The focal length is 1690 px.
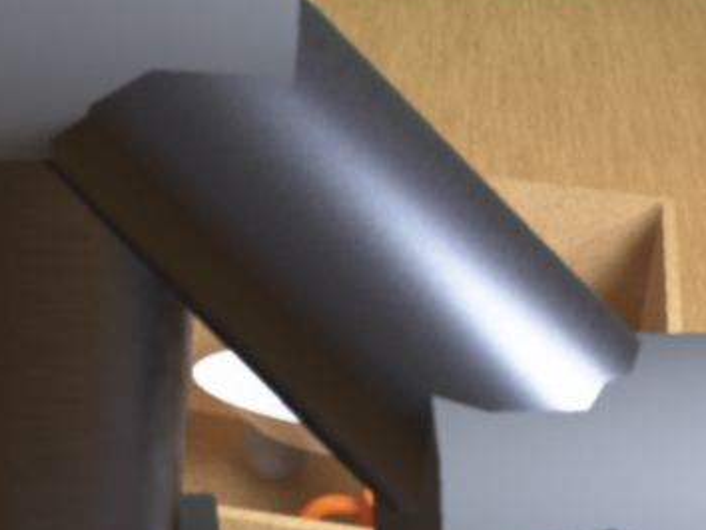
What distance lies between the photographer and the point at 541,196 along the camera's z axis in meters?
1.06

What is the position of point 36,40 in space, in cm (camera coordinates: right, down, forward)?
(-6.9, -4.9, 37.0)

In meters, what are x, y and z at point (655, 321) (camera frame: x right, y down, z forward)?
(0.174, 0.033, 0.988)

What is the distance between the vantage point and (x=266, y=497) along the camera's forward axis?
102.6cm

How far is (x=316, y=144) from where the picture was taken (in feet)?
1.26

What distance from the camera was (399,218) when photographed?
38.6 cm

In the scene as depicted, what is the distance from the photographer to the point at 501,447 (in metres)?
0.38

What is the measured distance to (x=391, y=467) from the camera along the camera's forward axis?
400 mm

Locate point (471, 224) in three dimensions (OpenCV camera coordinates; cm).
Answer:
(2.7, -0.9, 39.5)

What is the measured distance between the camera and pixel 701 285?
2.80 meters

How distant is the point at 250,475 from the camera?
1046mm

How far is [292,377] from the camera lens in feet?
1.31
